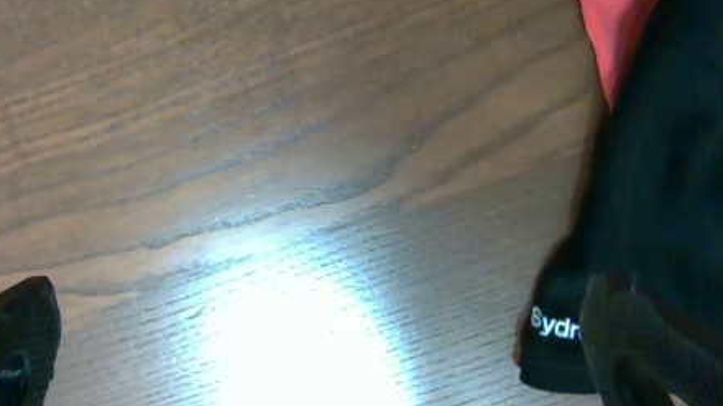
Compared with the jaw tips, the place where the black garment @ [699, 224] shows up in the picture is higher.
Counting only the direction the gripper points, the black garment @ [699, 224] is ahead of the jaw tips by 12.4 cm.
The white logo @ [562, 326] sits 20.4 cm from the gripper's fingertips.
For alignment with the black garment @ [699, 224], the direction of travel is right.
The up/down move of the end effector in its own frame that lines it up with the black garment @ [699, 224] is 6.6 cm down.
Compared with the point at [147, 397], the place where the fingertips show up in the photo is higher.
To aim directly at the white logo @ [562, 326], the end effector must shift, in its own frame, down.
